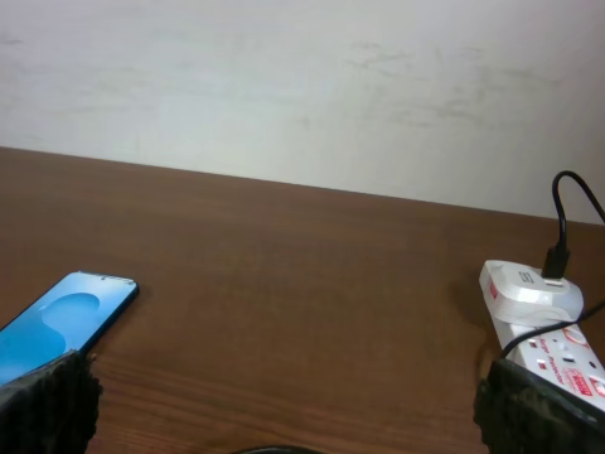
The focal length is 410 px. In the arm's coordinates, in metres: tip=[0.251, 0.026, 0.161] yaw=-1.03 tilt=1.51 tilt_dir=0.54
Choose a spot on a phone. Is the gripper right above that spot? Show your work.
Phone: pixel (61, 325)
Spot straight below the gripper: below the image
Gap right in the image ≈ -0.181 m
Gap up in the image ≈ 0.183 m
Image right, in the arm's axes = (cos(yaw), sin(yaw)) = (cos(-1.03), sin(-1.03)) = (0.515, -0.857)
Image up, in the arm's axes = (-sin(yaw), cos(yaw)) = (0.857, 0.515)
Move = gap right · image right + gap up · image up = -0.181 · (0.515, -0.857) + 0.183 · (0.857, 0.515) = (0.064, 0.249) m
Target = tip + move = (0.251, 0.026) + (0.064, 0.249) = (0.315, 0.275) m
Length of the move = √(0.064² + 0.249²) = 0.257 m
Lined up (within 0.02 m)? 0.257 ≥ 0.02, so no
